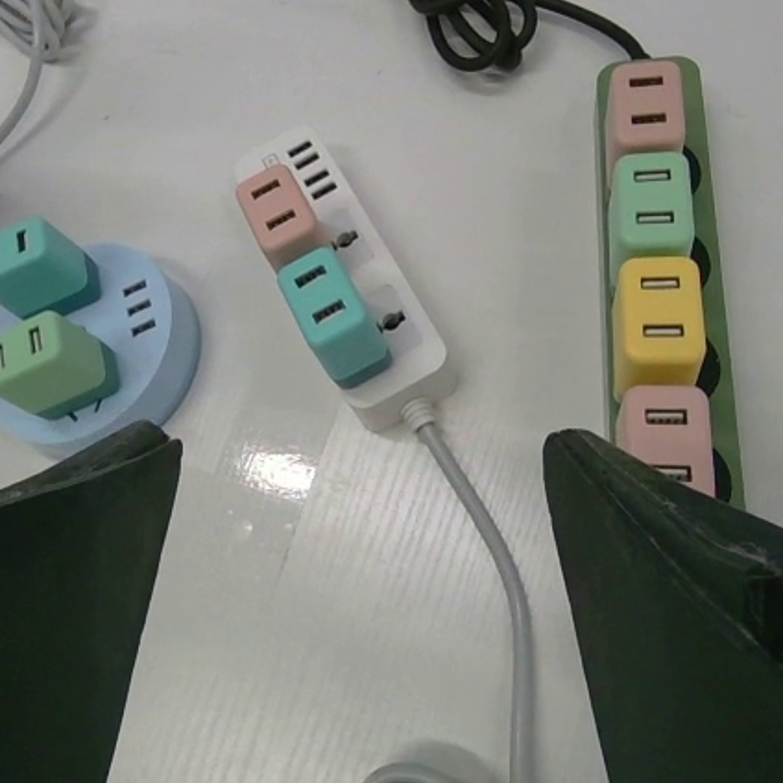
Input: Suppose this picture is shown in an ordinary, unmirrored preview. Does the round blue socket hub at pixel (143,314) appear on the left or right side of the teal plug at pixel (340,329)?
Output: left
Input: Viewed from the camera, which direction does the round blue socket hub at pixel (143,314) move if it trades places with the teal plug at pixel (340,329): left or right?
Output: right
